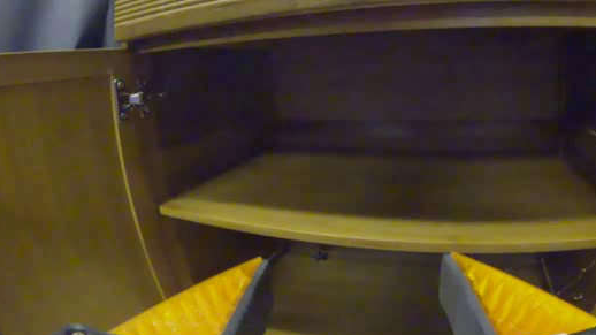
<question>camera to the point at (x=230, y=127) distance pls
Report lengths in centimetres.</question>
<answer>59.6 cm.</answer>
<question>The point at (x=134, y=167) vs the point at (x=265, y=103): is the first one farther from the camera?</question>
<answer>No.</answer>
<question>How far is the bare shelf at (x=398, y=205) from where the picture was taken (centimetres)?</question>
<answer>40.3 cm.</answer>
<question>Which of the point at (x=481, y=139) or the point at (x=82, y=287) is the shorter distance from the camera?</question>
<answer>The point at (x=82, y=287).</answer>
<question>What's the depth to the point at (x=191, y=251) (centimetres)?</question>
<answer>51.8 cm.</answer>
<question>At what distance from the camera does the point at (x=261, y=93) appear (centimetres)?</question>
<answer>66.6 cm.</answer>
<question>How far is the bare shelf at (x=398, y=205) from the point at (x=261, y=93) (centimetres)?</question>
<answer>37.7 cm.</answer>
